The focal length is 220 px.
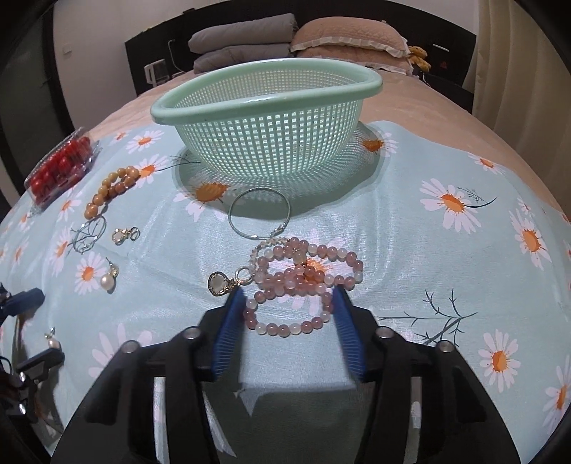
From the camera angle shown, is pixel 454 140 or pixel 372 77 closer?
pixel 372 77

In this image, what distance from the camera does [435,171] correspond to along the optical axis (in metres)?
0.168

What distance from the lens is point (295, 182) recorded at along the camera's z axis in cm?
16.6

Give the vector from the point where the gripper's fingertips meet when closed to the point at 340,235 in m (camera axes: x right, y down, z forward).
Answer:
(0.034, -0.038, 0.006)

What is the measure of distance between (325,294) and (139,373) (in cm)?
9.6

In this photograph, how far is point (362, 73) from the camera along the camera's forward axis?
0.156 m

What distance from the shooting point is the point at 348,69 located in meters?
0.177

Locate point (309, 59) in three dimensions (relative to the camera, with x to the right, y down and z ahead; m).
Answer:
(0.031, -0.221, 0.206)

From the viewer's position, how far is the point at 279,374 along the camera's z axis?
87 mm

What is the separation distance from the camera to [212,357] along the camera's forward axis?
0.066 meters

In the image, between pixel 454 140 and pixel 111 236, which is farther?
pixel 454 140

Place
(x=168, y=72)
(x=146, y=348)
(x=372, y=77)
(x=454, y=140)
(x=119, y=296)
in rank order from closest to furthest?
(x=146, y=348)
(x=119, y=296)
(x=372, y=77)
(x=454, y=140)
(x=168, y=72)

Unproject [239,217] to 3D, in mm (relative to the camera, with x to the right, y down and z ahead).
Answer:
(-31, -14, 150)

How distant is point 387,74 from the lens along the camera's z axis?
0.676 m

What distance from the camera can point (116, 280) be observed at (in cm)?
12.1

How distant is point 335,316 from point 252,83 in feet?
0.926

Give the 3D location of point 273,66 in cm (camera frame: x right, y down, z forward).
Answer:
(-1.5, -22.1, 22.1)

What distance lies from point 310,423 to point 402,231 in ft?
0.409

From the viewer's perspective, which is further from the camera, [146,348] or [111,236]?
[111,236]

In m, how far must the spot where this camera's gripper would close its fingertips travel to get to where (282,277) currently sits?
0.016

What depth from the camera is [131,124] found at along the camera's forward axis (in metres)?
0.353

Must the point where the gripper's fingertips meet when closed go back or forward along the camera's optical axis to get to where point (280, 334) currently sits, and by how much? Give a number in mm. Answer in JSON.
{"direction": "back", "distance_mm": 28}

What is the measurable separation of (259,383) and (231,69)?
314mm

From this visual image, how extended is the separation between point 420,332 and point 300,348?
0.064 m

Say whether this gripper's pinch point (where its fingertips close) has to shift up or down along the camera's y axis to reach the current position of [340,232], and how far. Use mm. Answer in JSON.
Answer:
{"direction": "up", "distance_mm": 40}

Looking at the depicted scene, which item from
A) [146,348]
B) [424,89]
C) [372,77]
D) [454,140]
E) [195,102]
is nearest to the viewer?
[146,348]

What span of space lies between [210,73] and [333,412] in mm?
328
